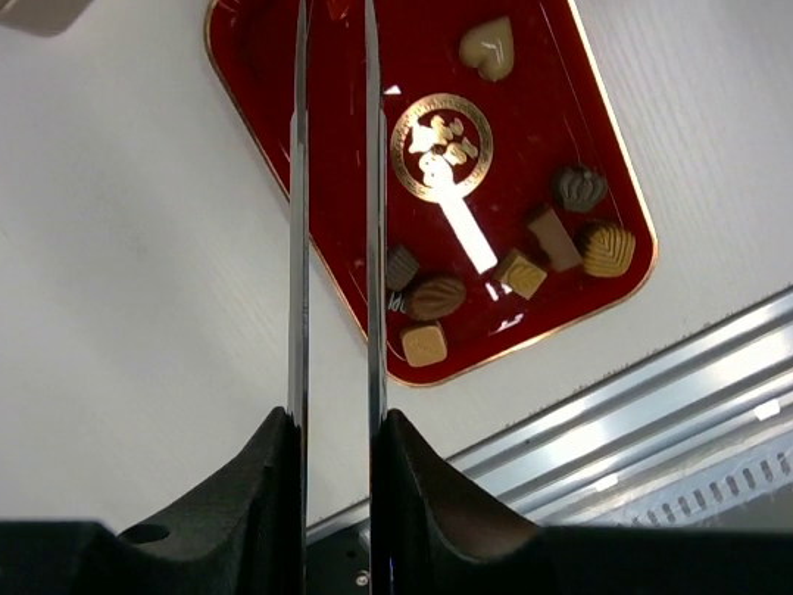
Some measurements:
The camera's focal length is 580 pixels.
Would the centre of the photo get closer to the tray located at [543, 121] if the tray located at [543, 121] were nudged slightly leftward?

Yes

Should a stitched panorama frame go on the left or right edge to reveal more space on the tan chocolate located at [517, 270]'s side of the gripper?

Right

Which way, right or left, would I slide the gripper in a photo edit to move it away from the tan chocolate located at [517, 270]?

Left

